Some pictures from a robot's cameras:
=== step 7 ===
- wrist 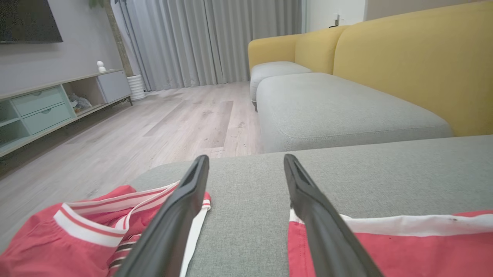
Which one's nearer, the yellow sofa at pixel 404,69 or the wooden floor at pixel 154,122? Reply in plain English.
The yellow sofa at pixel 404,69 and the wooden floor at pixel 154,122 differ in depth, and the closer of them is the yellow sofa.
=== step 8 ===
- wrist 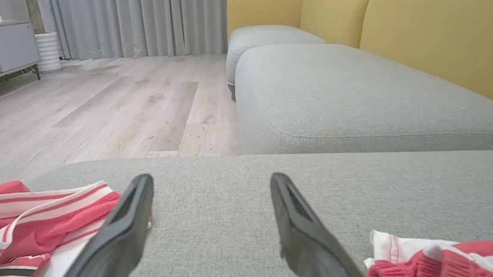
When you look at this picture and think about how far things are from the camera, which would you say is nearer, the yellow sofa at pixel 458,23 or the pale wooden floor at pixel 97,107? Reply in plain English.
Of the yellow sofa at pixel 458,23 and the pale wooden floor at pixel 97,107, the shallower in depth is the yellow sofa.
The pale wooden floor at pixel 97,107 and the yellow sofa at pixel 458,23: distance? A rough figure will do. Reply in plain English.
Measured point to point, the pale wooden floor at pixel 97,107 and the yellow sofa at pixel 458,23 are 1771 millimetres apart.
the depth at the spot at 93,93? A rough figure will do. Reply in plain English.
The spot at 93,93 appears at a camera distance of 2055 millimetres.
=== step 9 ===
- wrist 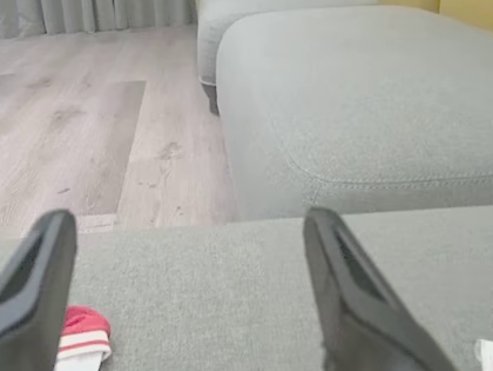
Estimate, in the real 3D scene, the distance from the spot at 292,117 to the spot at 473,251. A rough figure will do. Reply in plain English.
The Euclidean distance from the spot at 292,117 to the spot at 473,251 measures 422 millimetres.
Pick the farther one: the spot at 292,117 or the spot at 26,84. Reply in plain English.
For the spot at 292,117 versus the spot at 26,84, the deeper object is the spot at 26,84.
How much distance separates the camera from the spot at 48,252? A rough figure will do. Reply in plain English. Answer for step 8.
The camera's distance to the spot at 48,252 comes out to 220 millimetres.
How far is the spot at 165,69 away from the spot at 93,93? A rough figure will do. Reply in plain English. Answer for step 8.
The real-world distance between the spot at 165,69 and the spot at 93,93 is approximately 898 millimetres.
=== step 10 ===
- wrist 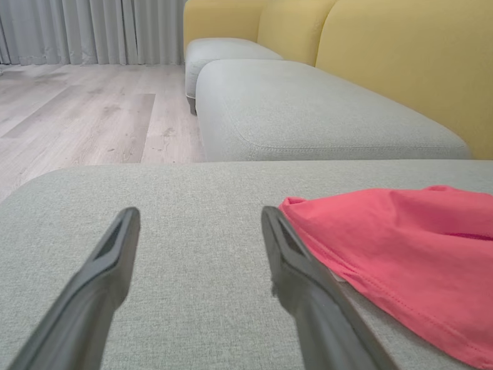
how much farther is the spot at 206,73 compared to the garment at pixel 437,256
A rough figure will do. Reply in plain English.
The spot at 206,73 is farther from the camera than the garment at pixel 437,256 by 1158 millimetres.
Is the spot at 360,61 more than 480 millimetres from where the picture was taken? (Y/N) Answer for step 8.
Y.
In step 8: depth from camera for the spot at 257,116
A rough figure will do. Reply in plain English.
The z-distance from the camera to the spot at 257,116 is 729 millimetres.
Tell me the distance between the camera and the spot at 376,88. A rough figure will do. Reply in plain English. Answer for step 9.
Along the camera's viewing axis, the spot at 376,88 is 812 millimetres out.
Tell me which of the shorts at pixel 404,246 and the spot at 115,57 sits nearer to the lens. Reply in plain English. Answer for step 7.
Measured from the camera, the closer of the shorts at pixel 404,246 and the spot at 115,57 is the shorts at pixel 404,246.
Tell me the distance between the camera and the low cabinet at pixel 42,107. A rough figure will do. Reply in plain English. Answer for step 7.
The low cabinet at pixel 42,107 lies at roughly 1457 millimetres from the camera.
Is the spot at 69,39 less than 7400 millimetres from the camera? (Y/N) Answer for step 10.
Y.
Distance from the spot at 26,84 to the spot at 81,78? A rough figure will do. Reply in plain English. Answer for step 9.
As the crow flies, the spot at 81,78 to the spot at 26,84 is 239 millimetres.
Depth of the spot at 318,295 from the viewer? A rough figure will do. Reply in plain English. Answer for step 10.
Seen from the camera, the spot at 318,295 lies at a depth of 73 millimetres.
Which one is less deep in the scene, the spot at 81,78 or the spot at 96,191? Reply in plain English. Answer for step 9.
Of the spot at 81,78 and the spot at 96,191, the one in front from the camera's view is the spot at 96,191.
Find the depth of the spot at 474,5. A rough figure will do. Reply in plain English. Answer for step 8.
Along the camera's viewing axis, the spot at 474,5 is 877 millimetres out.
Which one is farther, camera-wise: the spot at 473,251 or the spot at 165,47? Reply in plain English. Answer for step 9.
Seen from the camera, of the spot at 473,251 and the spot at 165,47 the further one is the spot at 165,47.
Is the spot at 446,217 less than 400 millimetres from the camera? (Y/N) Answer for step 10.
Y.
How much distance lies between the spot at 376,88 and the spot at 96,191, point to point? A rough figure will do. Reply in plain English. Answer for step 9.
Going straight from the spot at 376,88 to the spot at 96,191 covers 823 millimetres.
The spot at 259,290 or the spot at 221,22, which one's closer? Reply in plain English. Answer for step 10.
When the spot at 221,22 and the spot at 259,290 are compared by distance to the camera, the closer is the spot at 259,290.
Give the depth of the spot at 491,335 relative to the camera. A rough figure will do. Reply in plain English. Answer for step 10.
The estimated depth of the spot at 491,335 from the camera is 220 millimetres.
